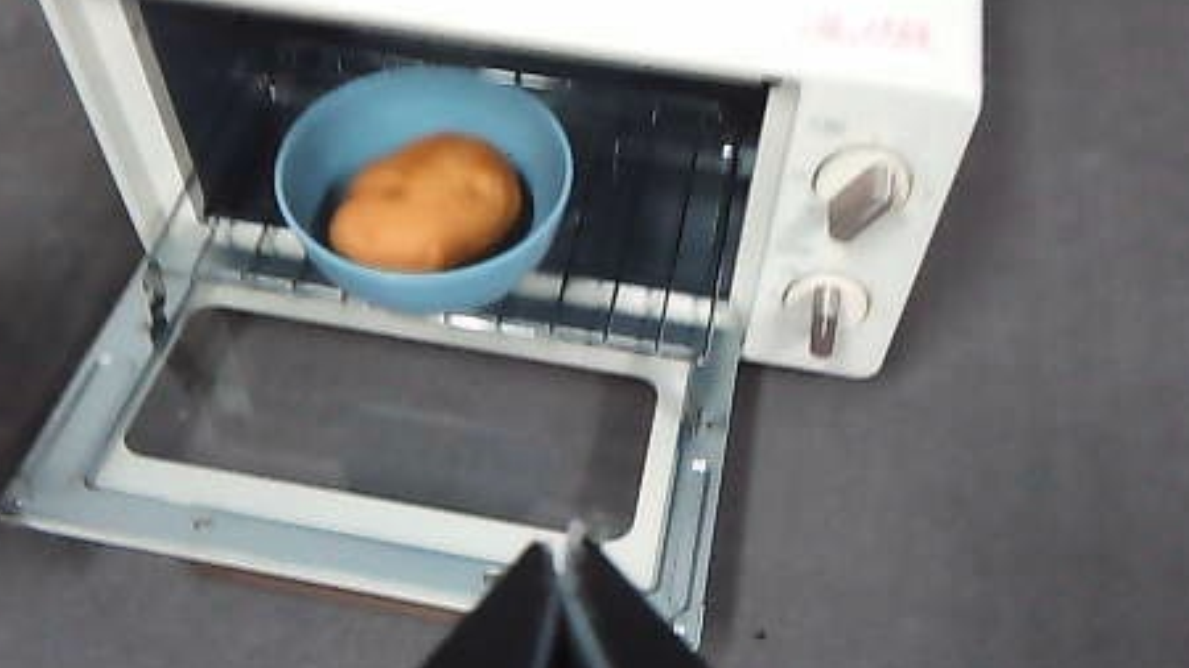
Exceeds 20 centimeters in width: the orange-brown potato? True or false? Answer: false
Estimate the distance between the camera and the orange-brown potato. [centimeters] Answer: 47.1 centimeters
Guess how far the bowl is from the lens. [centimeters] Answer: 51.6 centimeters
